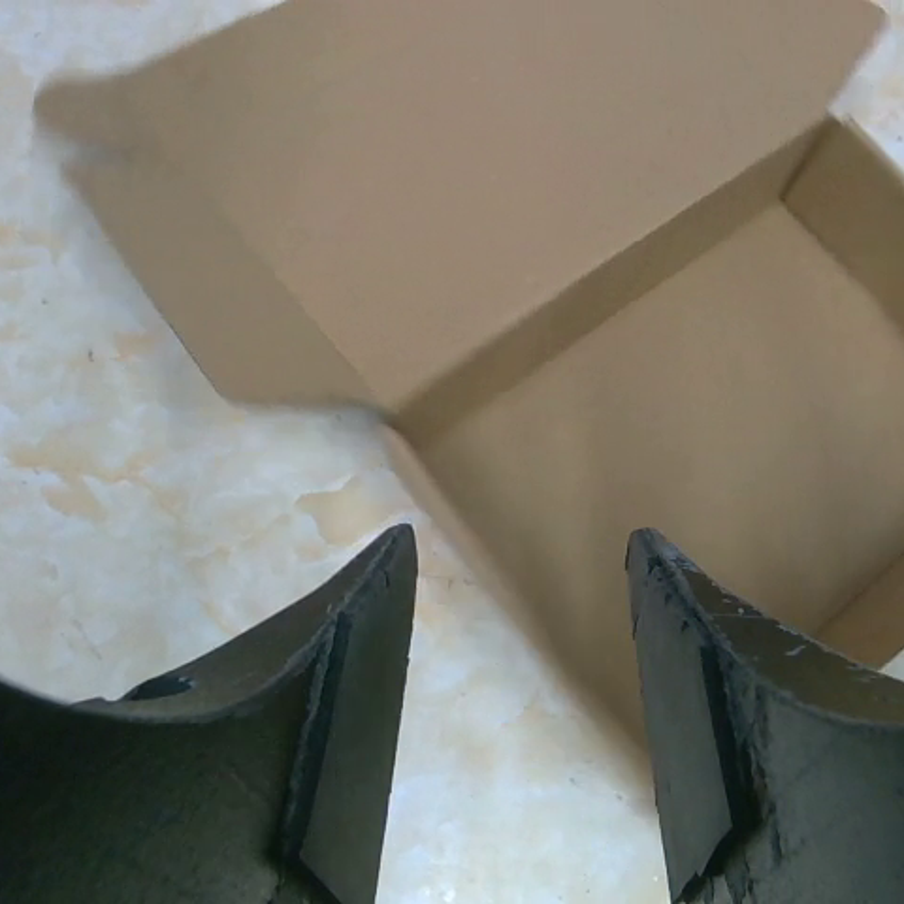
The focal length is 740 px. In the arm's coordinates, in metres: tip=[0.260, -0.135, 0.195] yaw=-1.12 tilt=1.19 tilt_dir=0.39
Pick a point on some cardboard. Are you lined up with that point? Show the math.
Cardboard: at (577, 236)
Where the gripper would land if lowered straight down: (479, 626)
Error right in the image ≈ 0.035 m
Error up in the image ≈ 0.154 m
Image right, in the arm's axes = (cos(yaw), sin(yaw)) = (cos(-1.12), sin(-1.12)) = (0.436, -0.900)
Image up, in the arm's axes = (-sin(yaw), cos(yaw)) = (0.900, 0.436)
Move = error right × image right + error up × image up = 0.035 × (0.436, -0.900) + 0.154 × (0.900, 0.436) = (0.154, 0.036) m
New position = tip + move = (0.260, -0.135) + (0.154, 0.036) = (0.414, -0.099) m
Distance to move = √(0.154² + 0.036²) = 0.158 m
Lined up (within 0.02 m)? 0.158 ≥ 0.02, so no
